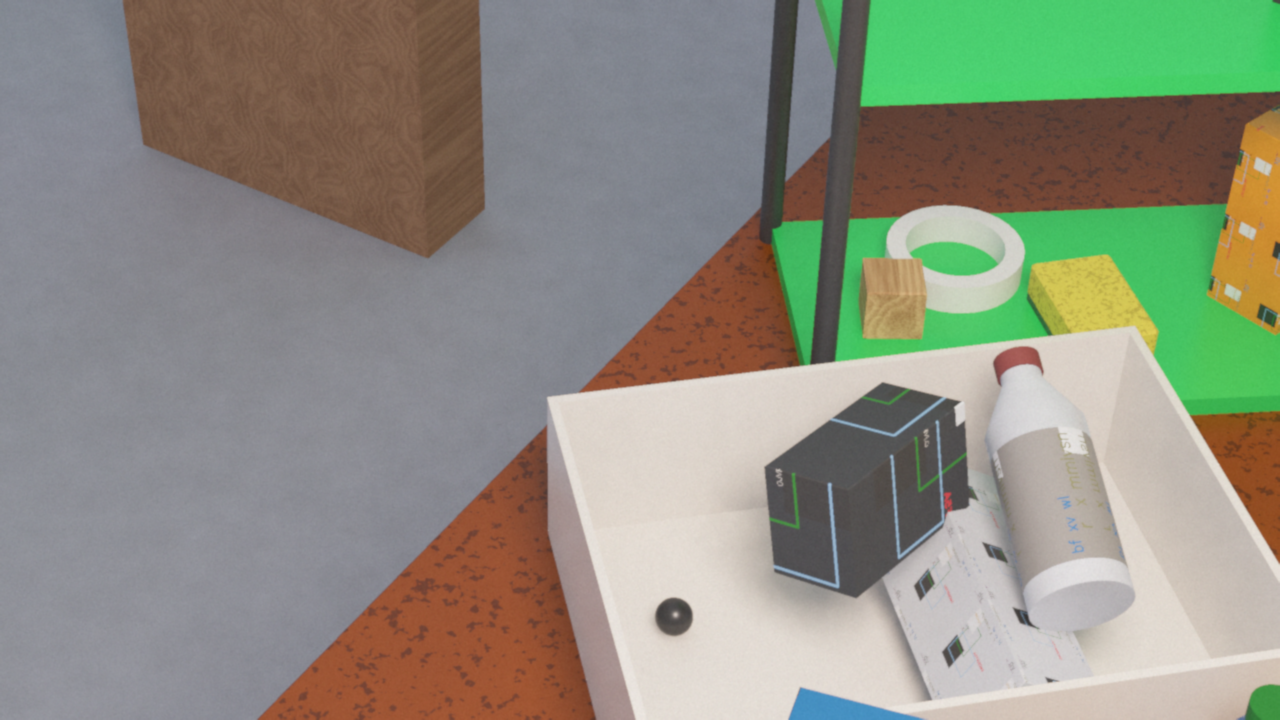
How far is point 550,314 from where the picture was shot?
313.6 centimetres

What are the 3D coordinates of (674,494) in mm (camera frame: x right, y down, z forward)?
(23, 90, 1516)

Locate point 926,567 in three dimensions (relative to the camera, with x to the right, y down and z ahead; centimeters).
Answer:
(17.9, 12.9, 140.9)

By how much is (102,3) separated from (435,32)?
0.966 meters

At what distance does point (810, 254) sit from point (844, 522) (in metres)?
0.456

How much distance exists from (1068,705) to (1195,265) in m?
0.574

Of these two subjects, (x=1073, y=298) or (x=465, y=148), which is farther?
(x=465, y=148)

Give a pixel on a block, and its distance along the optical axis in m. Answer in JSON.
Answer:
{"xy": [892, 298], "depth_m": 1.641}

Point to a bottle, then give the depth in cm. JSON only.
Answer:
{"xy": [1054, 501], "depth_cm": 134.4}

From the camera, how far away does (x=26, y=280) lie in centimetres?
317.1

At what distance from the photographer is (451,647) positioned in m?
1.440

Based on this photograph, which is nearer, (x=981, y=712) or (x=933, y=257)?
(x=981, y=712)

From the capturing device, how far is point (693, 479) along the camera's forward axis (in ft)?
4.958

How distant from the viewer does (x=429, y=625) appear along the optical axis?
1.454m

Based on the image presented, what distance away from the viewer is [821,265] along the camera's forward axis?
150.5 cm

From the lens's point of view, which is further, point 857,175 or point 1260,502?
point 857,175

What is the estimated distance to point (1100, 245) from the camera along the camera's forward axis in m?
1.761

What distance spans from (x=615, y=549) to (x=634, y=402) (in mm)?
112

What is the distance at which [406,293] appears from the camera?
10.387 ft
